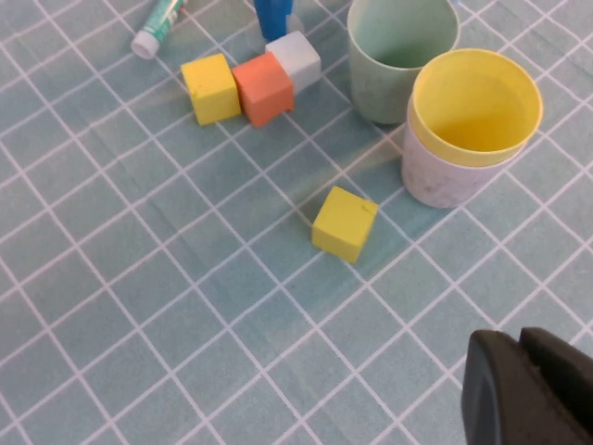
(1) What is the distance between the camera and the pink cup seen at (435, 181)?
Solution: 36.9 centimeters.
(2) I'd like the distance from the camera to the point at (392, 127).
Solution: 44.8 centimeters.
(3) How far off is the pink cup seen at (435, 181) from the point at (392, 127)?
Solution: 9.4 centimeters.
